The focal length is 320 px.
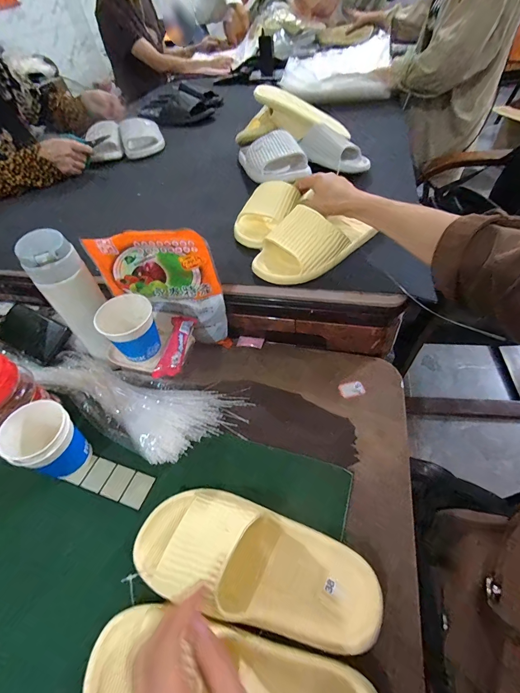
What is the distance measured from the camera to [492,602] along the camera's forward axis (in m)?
0.24

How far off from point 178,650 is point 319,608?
158 mm

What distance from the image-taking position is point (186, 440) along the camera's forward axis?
42.9 cm

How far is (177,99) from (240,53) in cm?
93.5

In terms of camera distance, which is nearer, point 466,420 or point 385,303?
point 385,303

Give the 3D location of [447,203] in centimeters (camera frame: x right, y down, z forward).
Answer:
(61.4, -46.8, 101.0)

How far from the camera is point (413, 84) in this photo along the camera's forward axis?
991mm

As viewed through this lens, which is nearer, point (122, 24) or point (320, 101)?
point (320, 101)

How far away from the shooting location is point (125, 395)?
45.2 centimetres

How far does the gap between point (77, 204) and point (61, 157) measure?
0.468 ft

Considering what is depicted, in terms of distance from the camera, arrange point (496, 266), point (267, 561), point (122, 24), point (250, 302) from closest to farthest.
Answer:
point (496, 266) → point (267, 561) → point (250, 302) → point (122, 24)

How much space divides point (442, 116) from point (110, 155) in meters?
1.14

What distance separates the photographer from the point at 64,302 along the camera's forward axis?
0.45 meters

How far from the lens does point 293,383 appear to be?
0.49 meters

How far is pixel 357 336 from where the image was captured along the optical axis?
0.51m

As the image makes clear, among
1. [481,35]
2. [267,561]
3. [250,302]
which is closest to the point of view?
[267,561]

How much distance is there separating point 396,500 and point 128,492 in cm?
32.7

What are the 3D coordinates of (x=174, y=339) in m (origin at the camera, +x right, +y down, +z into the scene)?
(-0.122, -0.011, 0.461)

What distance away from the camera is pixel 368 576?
31.4 centimetres

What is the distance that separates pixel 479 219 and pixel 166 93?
3.926ft

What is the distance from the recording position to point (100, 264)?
0.46 m

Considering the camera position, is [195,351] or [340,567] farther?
[195,351]

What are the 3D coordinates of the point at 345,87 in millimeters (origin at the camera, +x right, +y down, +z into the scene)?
(288, -865, 1031)
